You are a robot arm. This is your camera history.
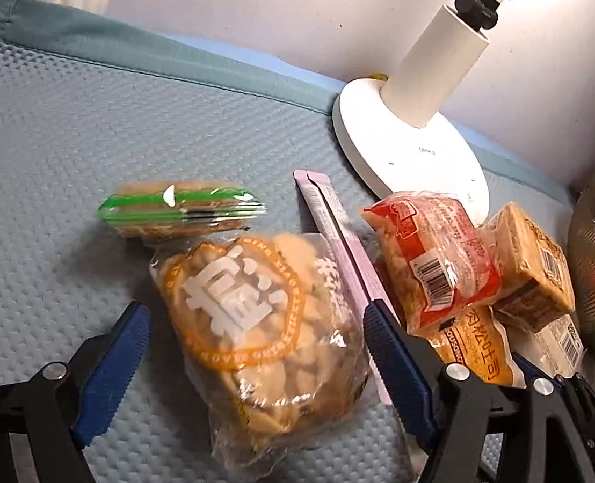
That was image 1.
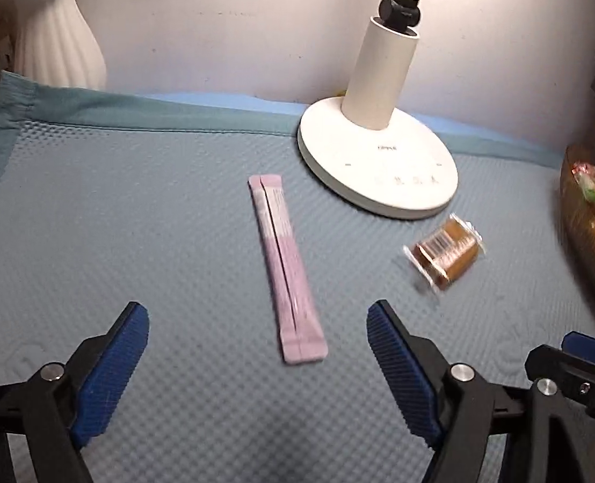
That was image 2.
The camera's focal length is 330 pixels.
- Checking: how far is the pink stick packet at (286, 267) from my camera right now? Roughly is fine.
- approximately 0.20 m
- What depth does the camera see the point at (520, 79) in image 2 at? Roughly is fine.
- approximately 0.35 m
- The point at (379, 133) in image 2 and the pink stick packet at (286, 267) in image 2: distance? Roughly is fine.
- approximately 0.17 m
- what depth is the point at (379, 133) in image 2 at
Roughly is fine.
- approximately 0.30 m
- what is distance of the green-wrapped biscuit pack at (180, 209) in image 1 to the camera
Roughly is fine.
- approximately 0.10 m
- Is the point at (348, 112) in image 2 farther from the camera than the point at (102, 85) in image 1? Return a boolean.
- true
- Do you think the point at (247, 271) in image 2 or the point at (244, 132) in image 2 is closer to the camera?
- the point at (247, 271) in image 2
